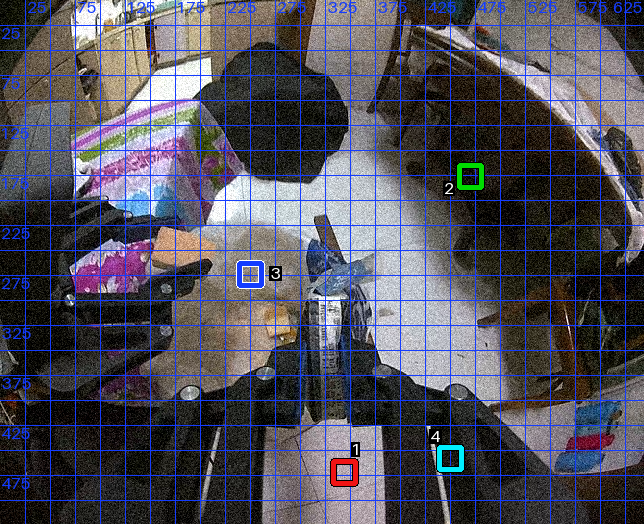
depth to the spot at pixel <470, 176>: 36.9 inches.
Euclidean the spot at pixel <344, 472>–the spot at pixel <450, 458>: 27.8 inches.
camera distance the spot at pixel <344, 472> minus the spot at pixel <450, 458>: 18.5 inches.
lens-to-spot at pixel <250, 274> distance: 13.5 inches.
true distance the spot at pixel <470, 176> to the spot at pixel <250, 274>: 42.0 inches.
